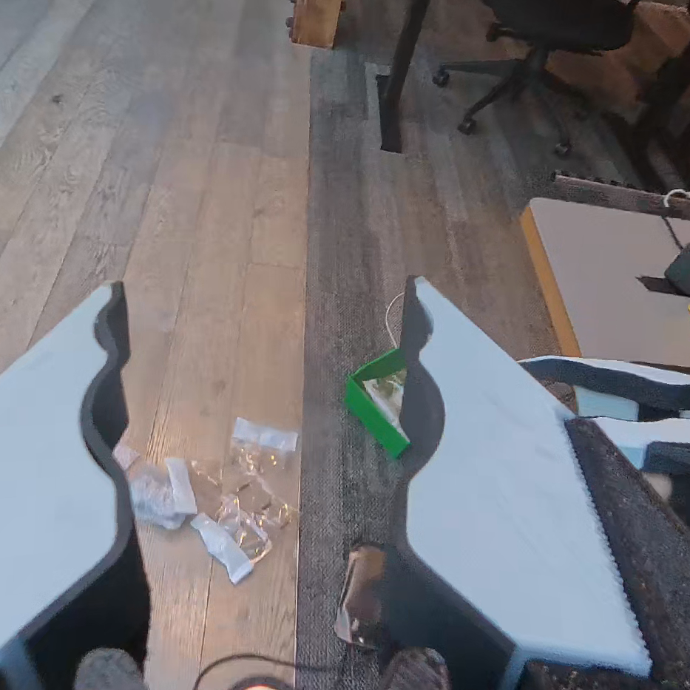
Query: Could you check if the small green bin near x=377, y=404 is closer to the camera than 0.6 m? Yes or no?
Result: No
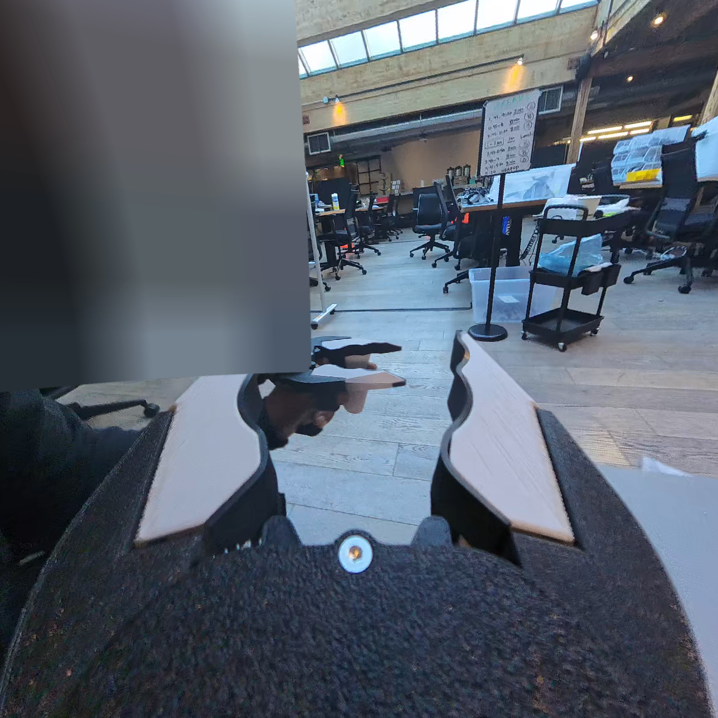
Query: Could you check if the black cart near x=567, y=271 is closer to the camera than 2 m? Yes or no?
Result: Yes
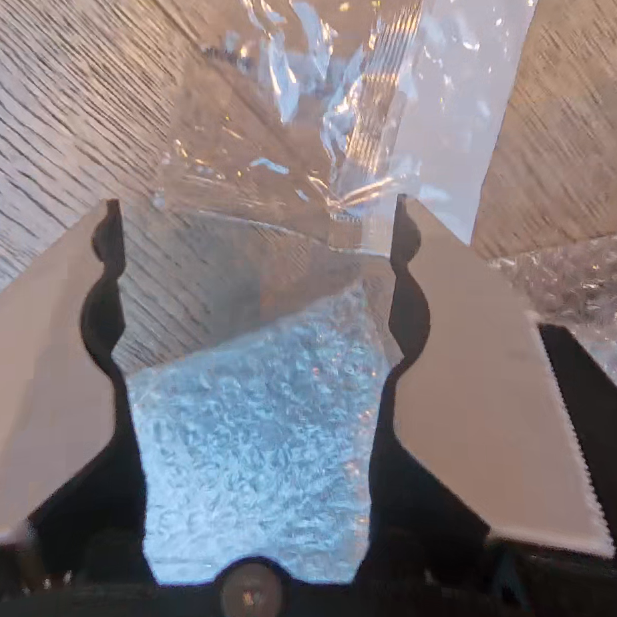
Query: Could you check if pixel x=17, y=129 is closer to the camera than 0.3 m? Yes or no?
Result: Yes
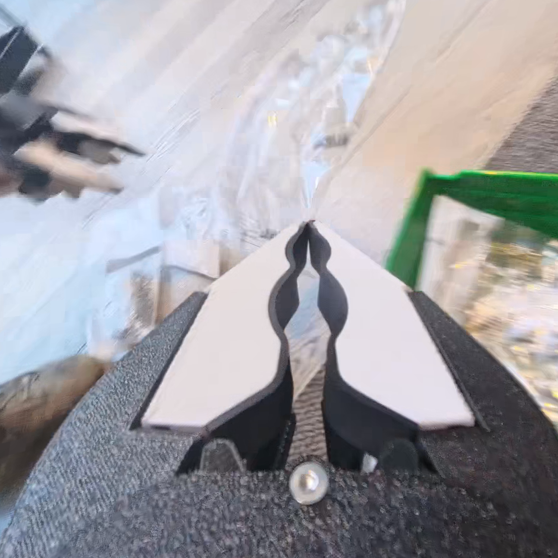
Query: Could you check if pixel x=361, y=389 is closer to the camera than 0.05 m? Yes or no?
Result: No
